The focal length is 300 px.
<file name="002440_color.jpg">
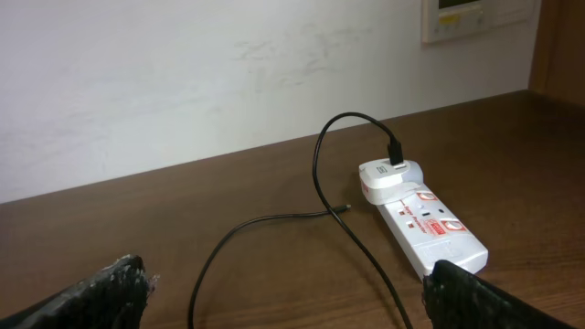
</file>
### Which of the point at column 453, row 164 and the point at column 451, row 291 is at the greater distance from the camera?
the point at column 453, row 164

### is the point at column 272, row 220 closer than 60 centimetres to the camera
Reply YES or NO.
YES

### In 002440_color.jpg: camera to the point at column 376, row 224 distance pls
36.6 centimetres

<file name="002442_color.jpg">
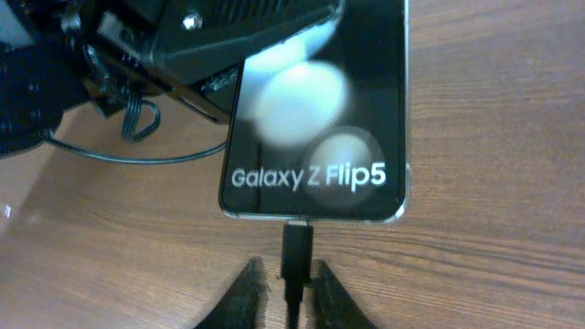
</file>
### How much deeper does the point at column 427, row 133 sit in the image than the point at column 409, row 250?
4.7 centimetres

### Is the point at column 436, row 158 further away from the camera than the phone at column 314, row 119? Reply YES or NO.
YES

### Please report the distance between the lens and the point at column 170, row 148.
50.7 centimetres

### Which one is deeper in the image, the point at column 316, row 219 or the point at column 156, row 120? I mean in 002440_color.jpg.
the point at column 156, row 120

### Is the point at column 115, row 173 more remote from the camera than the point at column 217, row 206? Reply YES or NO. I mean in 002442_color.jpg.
YES

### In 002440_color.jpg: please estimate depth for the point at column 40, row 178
61.6 centimetres

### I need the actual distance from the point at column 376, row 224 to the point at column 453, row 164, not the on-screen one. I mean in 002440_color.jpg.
17.9 centimetres

